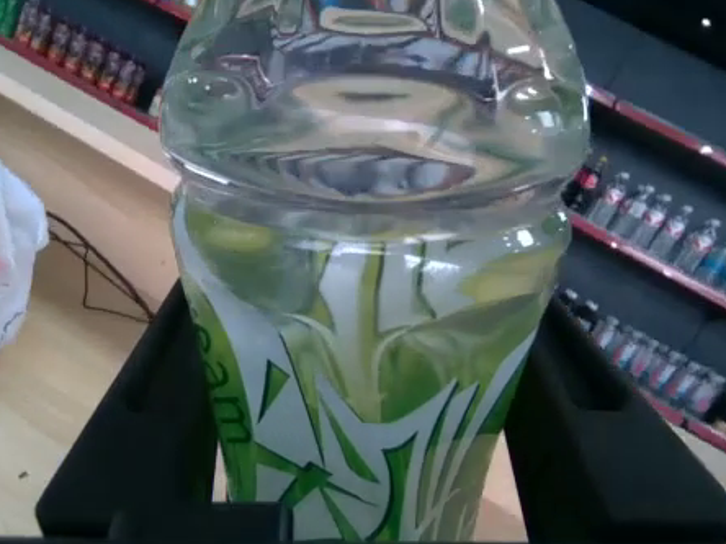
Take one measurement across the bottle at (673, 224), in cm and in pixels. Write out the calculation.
True span ≈ 18.3 cm
Opposite edges: (657, 256), (684, 206)
Apparent span = sqrt((684 - 657)^2 + (256 - 206)^2) = 57 px
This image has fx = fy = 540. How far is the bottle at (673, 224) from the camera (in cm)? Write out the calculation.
Depth = focal length * true span / apparent span = 540 * 18.3 / 57 = 173.4 cm
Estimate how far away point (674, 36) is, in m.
1.797
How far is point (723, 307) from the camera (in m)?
1.836
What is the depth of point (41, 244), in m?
0.464
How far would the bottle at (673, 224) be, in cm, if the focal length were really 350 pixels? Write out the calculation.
Depth = focal length * true span / apparent span = 350 * 18.3 / 57 = 112.4 cm
